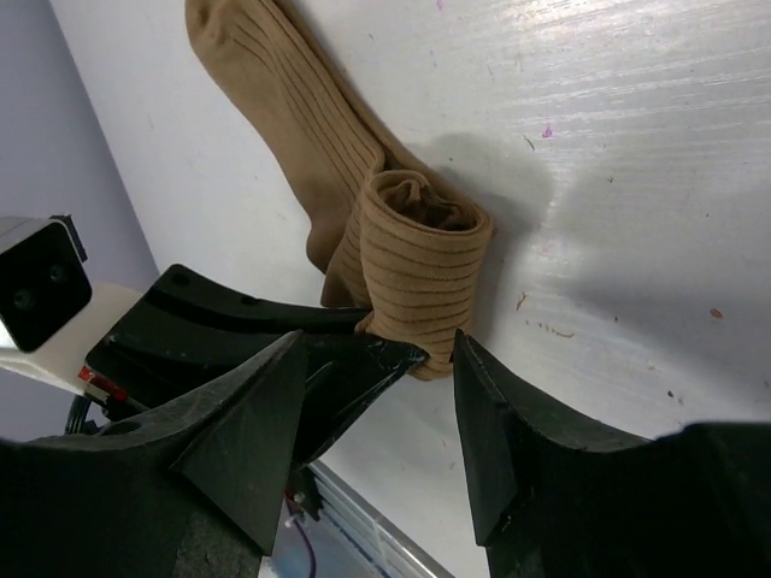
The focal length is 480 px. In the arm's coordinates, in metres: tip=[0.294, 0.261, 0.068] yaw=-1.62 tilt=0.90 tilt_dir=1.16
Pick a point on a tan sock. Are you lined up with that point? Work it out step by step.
Tan sock: at (398, 240)
Spot straight below the gripper: (460, 300)
Error right in the picture ≈ -0.015 m
Error up in the picture ≈ 0.024 m
Picture right, in the arm's axes = (cos(yaw), sin(yaw)) = (cos(-1.62), sin(-1.62)) = (-0.049, -0.999)
Picture up, in the arm's axes = (-sin(yaw), cos(yaw)) = (0.999, -0.049)
Move = error right × picture right + error up × picture up = -0.015 × (-0.049, -0.999) + 0.024 × (0.999, -0.049) = (0.025, 0.014) m
Target = tip + move = (0.294, 0.261) + (0.025, 0.014) = (0.319, 0.275) m
Distance to move = √(0.025² + 0.014²) = 0.029 m
Lined up (within 0.02 m)? 0.029 ≥ 0.02, so no
